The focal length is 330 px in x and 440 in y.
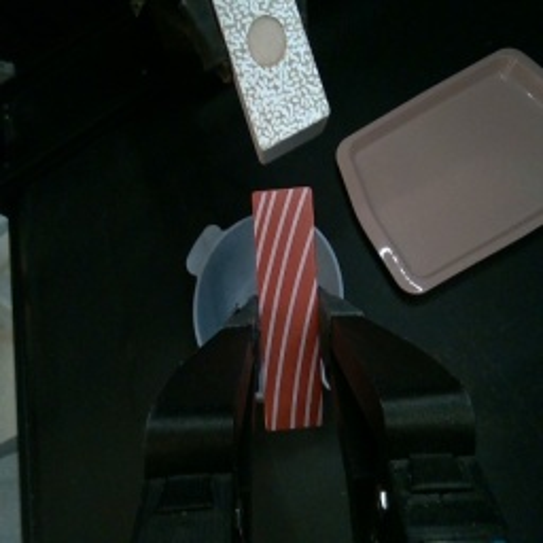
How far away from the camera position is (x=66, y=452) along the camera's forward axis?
0.968ft

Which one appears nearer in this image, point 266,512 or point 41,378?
point 266,512

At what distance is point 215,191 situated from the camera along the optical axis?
14.84 inches

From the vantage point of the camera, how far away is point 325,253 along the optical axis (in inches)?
10.82

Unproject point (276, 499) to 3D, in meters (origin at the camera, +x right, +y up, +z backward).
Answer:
(0.003, -0.130, -0.250)

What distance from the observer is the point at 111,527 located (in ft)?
0.866

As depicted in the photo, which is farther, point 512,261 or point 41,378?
point 41,378

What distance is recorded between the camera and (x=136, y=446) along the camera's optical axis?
0.935 feet

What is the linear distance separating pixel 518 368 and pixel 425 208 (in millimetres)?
127

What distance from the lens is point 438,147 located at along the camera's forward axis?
0.343m

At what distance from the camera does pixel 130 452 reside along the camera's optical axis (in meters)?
0.284

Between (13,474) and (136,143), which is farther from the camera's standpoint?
(136,143)

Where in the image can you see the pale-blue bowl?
(211,283)

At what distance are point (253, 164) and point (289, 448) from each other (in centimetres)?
23.3

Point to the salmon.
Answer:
(287, 304)

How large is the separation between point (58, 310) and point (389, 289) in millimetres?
341

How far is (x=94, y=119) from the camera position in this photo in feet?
1.443

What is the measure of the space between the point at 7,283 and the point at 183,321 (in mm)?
230

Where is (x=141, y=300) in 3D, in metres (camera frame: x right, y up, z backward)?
(-0.135, -0.023, -0.341)
